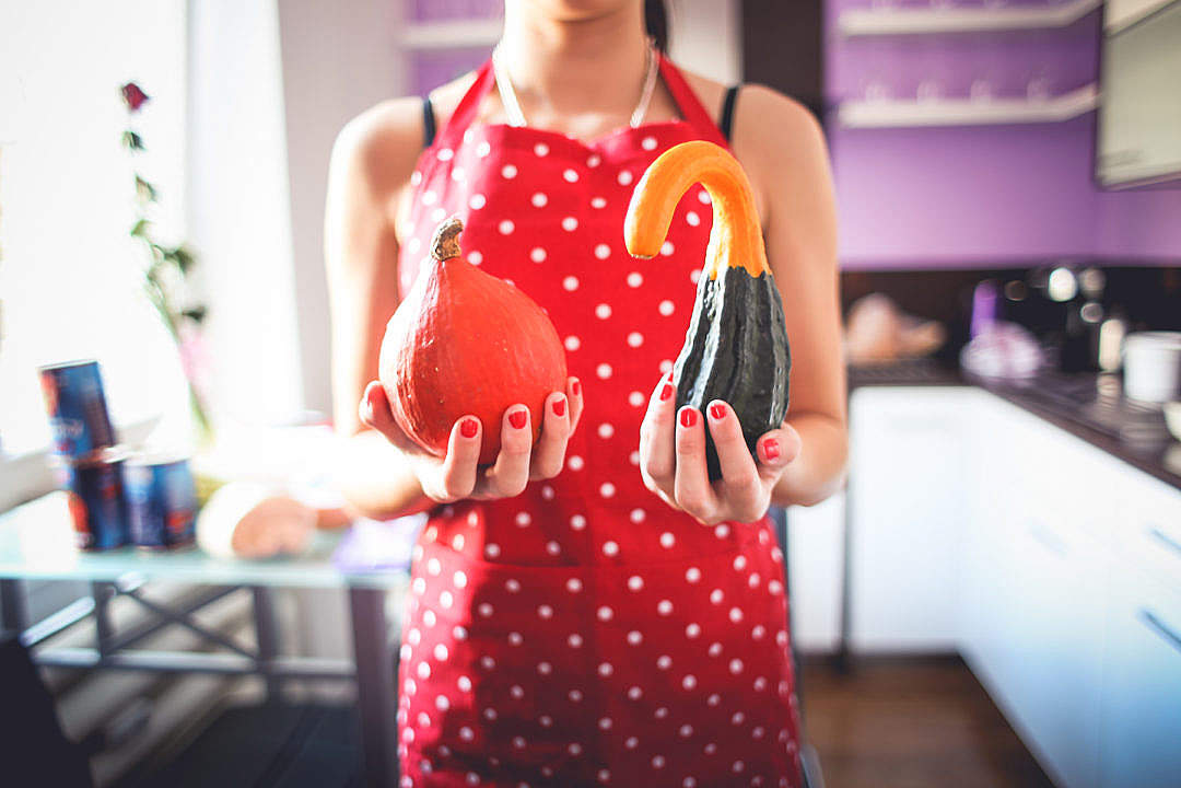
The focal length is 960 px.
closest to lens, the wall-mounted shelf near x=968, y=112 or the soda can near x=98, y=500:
soda can
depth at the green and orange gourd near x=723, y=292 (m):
0.63
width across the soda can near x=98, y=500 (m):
0.07
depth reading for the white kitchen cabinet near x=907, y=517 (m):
2.34
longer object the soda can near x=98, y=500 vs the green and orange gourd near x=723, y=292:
green and orange gourd
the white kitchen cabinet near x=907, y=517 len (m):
0.64
